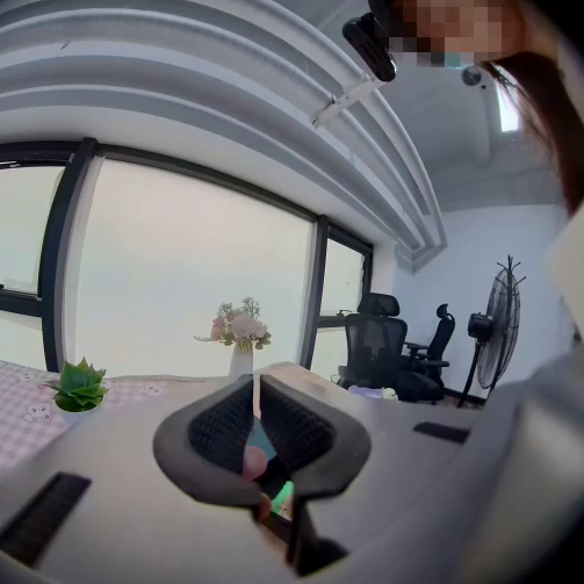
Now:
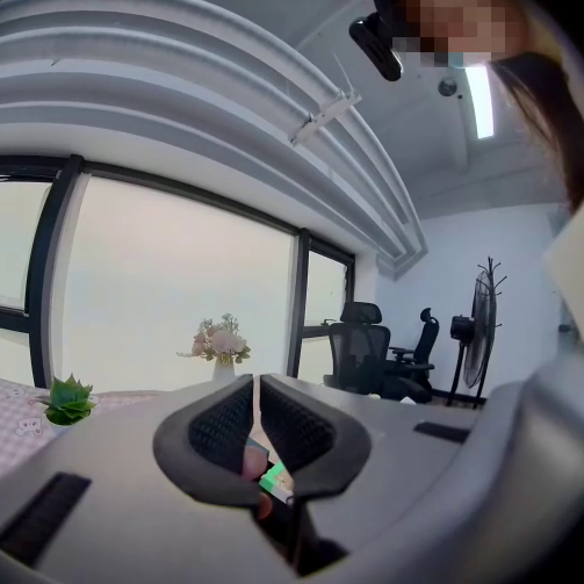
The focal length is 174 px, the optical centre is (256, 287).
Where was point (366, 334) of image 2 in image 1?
[382, 327]
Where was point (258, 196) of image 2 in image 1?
[277, 180]
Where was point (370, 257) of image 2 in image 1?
[389, 247]
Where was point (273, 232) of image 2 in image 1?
[291, 218]
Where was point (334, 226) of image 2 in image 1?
[355, 214]
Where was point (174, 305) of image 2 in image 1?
[190, 290]
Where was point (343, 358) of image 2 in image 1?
[358, 350]
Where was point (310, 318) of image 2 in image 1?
[326, 308]
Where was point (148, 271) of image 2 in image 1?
[164, 255]
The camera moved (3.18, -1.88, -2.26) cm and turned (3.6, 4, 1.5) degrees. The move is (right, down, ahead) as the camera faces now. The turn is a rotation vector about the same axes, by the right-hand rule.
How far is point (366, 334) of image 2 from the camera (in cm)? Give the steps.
In image 1: (382, 327)
Lens distortion: too large to triangulate
Depth ~ 124.6 cm
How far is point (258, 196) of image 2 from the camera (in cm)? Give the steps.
In image 1: (277, 180)
Lens distortion: too large to triangulate
Depth ~ 104.8 cm
